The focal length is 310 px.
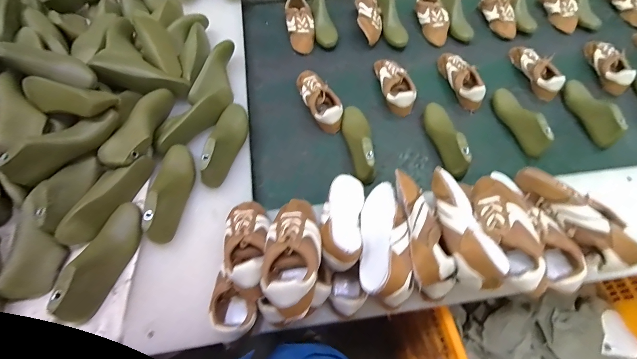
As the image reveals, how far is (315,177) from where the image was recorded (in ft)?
2.559

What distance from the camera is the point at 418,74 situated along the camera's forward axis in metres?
0.958

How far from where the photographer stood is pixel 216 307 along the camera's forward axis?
548 mm

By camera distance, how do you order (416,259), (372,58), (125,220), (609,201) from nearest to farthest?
(416,259) → (125,220) → (609,201) → (372,58)

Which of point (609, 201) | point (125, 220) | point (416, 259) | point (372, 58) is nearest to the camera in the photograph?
point (416, 259)

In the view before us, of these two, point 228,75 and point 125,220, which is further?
point 228,75

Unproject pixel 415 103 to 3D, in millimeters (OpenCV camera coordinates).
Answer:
(284, -220, 898)

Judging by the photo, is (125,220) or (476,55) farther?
(476,55)

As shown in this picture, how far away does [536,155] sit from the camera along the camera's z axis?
82.0cm

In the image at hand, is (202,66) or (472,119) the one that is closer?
(202,66)

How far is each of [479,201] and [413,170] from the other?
223mm

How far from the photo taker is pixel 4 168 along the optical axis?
0.579 m

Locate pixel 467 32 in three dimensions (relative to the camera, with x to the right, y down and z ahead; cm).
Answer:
(50.3, -49.8, 104.4)

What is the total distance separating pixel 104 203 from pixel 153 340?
28.3cm

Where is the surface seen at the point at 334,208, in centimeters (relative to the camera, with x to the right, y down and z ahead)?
(3.0, 5.5, 58.7)

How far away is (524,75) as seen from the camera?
100.4 cm

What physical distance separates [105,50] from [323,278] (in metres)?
0.770

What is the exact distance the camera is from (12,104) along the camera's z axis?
24.82 inches

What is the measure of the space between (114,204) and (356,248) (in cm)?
50.2

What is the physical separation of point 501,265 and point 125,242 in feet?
2.243

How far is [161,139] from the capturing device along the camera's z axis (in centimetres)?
70.6

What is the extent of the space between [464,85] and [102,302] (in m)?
1.016

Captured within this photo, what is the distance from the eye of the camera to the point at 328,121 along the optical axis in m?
0.817
